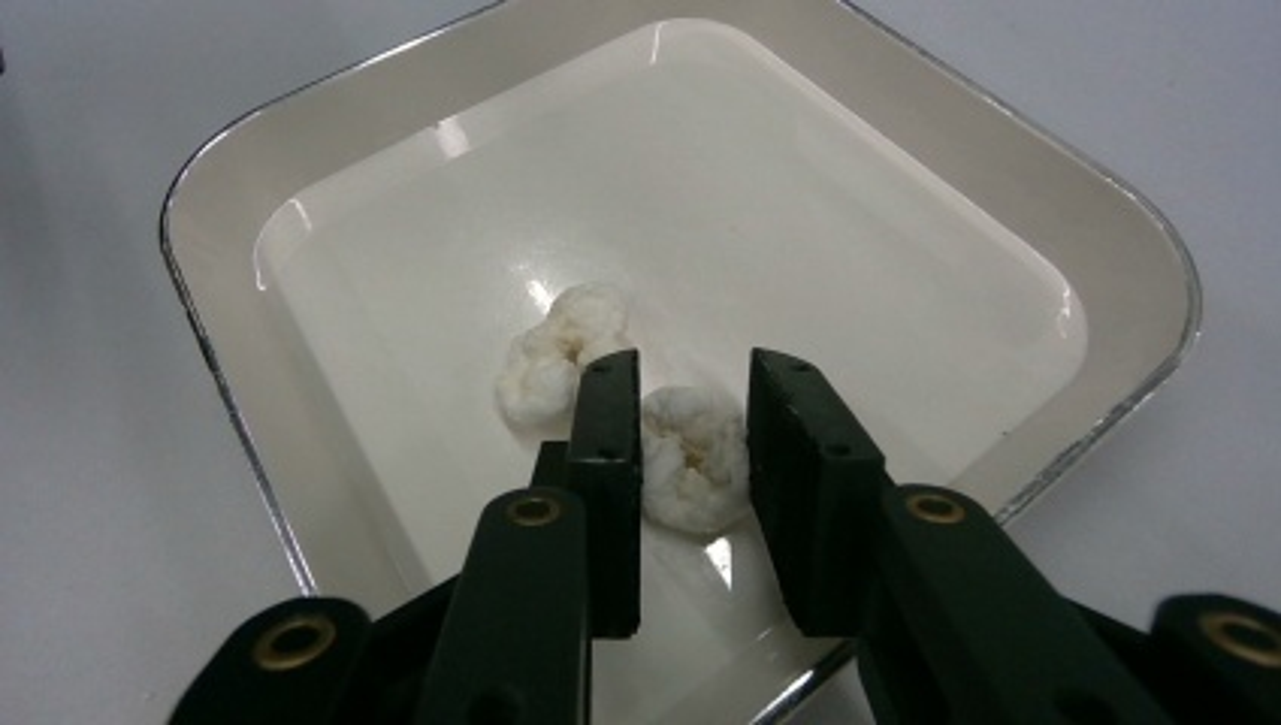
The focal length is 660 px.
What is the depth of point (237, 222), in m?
0.139
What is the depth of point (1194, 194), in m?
0.141
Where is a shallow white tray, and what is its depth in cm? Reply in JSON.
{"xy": [726, 158], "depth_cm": 15.0}
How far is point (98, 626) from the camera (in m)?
0.105
